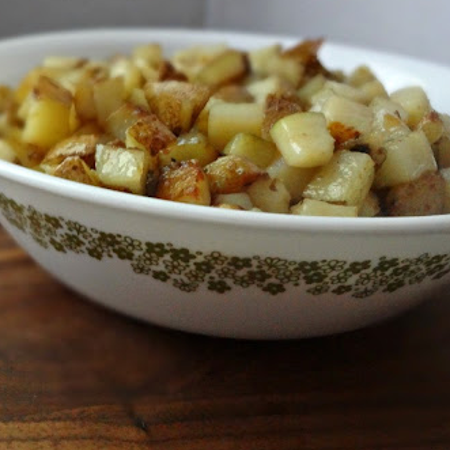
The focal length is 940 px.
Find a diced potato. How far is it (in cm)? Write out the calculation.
Location: (343, 180)
Opposite edges: (305, 196), (373, 165)
Span in the image = sqrt((373 - 305)^2 + (196 - 165)^2) = 75 px
Actual span ≈ 2.0 cm
Depth = focal length * actual span / span in the image = 940 * 2.0 / 75 = 25.1 cm
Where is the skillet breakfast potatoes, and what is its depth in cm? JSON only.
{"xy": [242, 133], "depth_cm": 28.0}
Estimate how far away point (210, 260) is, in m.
0.24
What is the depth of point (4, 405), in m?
0.26
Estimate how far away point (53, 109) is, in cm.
30.2
